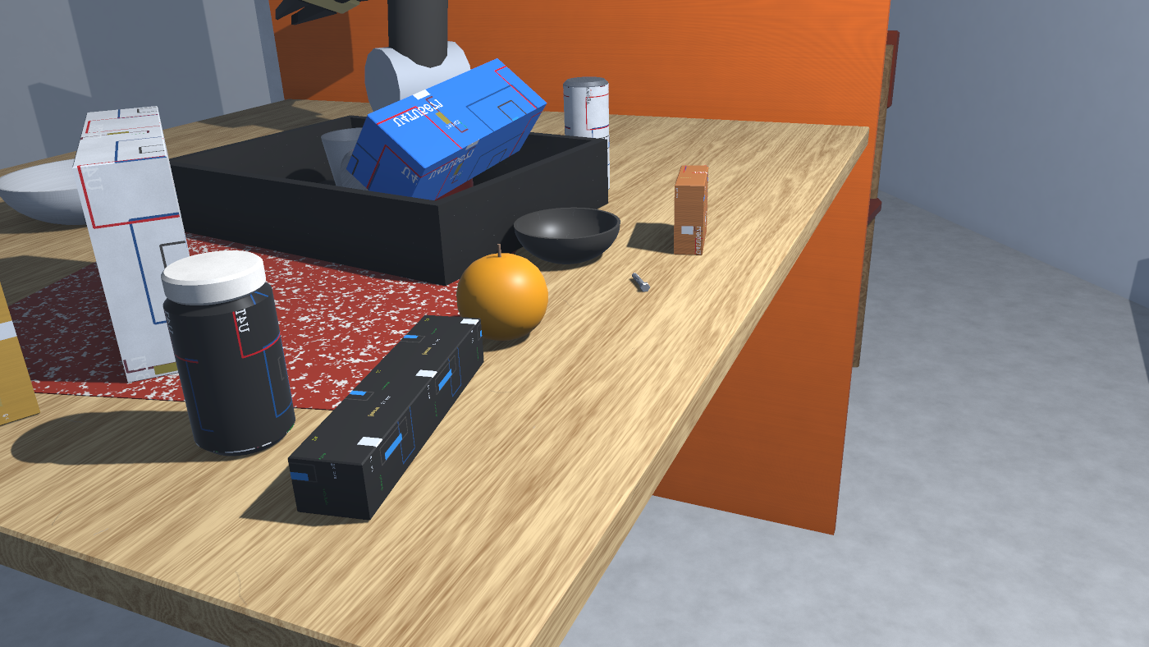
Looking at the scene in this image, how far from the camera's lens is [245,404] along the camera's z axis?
1.730 ft

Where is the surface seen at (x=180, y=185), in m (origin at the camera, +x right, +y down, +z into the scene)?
(-0.426, -0.149, 0.955)

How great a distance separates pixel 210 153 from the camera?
1011 mm

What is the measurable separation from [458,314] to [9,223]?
2.127 ft

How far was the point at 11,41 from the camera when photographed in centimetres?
345.0

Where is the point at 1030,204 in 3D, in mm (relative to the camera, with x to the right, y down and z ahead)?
(1576, -413, 3055)

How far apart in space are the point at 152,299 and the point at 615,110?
1060 mm

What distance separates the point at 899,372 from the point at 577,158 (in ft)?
5.343

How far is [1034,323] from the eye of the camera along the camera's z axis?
8.416ft

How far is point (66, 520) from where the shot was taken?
48.7 cm

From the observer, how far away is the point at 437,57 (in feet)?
4.118

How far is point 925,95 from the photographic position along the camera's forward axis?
11.601 feet

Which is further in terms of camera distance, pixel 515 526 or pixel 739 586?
pixel 739 586

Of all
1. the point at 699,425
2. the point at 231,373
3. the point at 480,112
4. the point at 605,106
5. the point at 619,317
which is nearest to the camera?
the point at 231,373

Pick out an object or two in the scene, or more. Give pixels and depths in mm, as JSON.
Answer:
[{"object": "box", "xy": [690, 210], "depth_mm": 841}]

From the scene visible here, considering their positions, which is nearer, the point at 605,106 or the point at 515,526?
the point at 515,526

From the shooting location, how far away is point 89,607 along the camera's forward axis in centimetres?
157.7

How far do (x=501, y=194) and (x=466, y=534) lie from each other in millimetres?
450
